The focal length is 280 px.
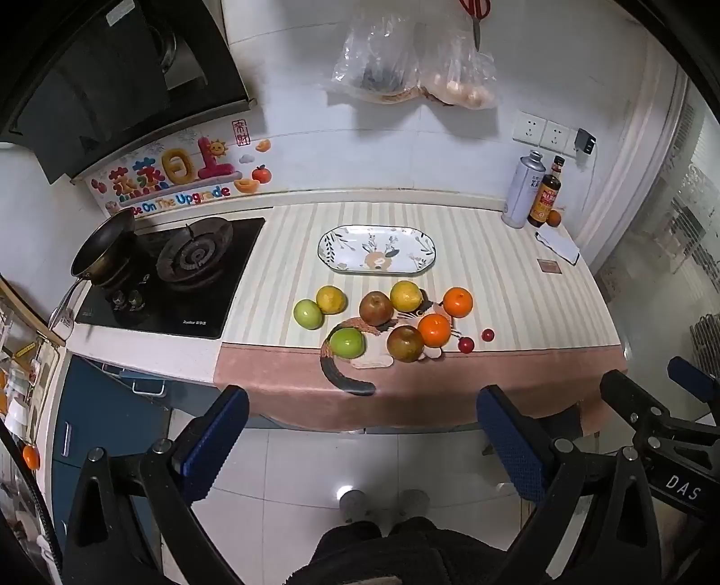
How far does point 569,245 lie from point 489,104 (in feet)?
1.66

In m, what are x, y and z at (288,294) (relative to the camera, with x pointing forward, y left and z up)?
(0.604, 0.164, 0.027)

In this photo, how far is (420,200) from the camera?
77.2 cm

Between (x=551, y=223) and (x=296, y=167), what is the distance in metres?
0.81

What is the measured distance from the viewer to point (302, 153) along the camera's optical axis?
66.2 centimetres

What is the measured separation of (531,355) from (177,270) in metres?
0.89

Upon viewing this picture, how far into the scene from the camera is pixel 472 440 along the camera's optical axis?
1.10 m

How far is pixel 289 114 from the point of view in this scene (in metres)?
0.56

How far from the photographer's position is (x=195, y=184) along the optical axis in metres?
0.72

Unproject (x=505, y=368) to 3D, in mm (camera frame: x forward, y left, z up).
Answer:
(486, -284, -124)

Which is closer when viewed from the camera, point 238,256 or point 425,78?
point 425,78

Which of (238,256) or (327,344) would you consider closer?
(327,344)

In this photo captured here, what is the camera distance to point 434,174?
708 millimetres

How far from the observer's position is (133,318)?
0.57m

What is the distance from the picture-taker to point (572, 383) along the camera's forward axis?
463 millimetres

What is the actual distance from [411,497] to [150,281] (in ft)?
4.07

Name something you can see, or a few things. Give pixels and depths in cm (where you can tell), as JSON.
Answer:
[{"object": "gas hob", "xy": [180, 266], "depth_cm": 63.8}, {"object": "empty oval floral plate", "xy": [378, 250], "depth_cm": 66.1}, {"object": "frying pan", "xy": [101, 248]}]
